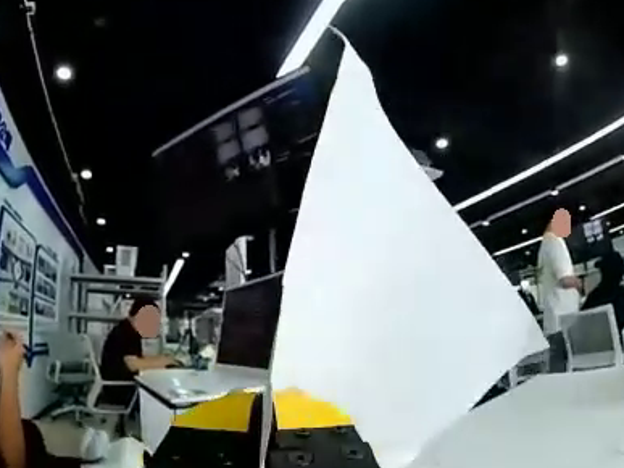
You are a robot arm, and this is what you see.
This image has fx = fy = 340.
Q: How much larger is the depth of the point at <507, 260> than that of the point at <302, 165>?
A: 17.2 feet
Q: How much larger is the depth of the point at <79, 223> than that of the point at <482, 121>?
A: 3.8 feet
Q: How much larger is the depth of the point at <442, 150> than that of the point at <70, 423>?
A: 4.1 feet
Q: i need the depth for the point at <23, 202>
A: 7.0 feet
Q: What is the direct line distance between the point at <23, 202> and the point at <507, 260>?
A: 24.6 feet
